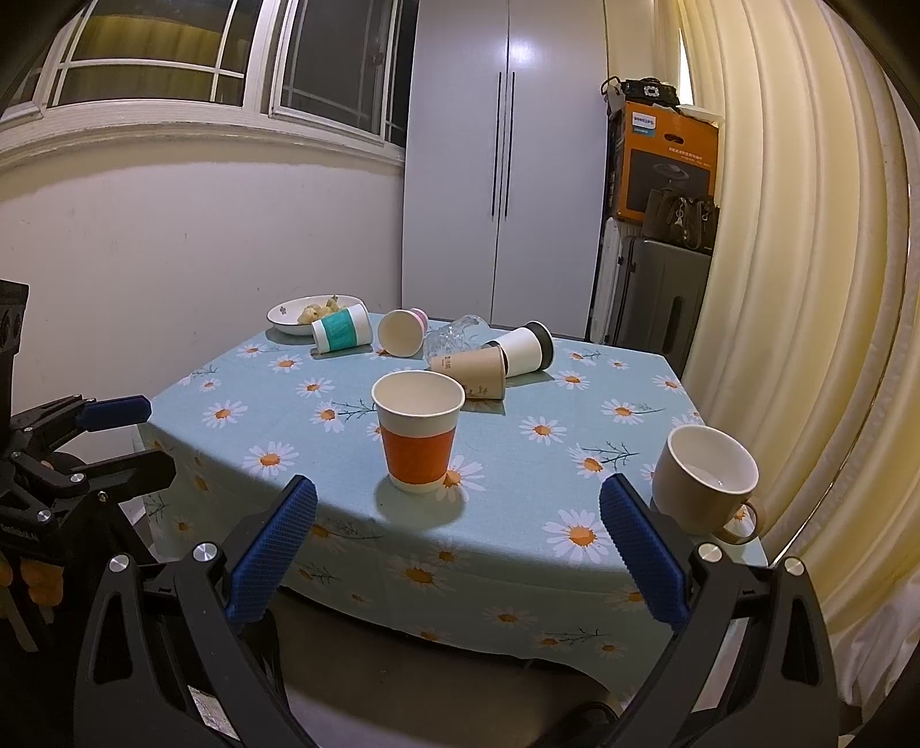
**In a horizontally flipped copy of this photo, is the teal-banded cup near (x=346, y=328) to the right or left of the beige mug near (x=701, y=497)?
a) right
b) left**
a

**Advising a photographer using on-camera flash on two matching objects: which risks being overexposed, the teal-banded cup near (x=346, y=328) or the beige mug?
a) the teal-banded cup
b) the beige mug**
b

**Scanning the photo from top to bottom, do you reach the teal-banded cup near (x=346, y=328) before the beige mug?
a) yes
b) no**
a

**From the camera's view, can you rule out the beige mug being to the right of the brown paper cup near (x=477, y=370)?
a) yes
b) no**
b

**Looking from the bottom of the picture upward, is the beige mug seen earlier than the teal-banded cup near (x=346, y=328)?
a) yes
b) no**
a

